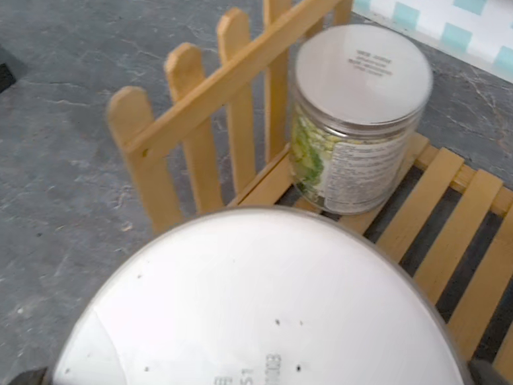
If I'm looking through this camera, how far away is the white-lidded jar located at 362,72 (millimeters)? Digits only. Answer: 277
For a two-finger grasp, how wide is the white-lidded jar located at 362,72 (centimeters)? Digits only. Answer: 7.5
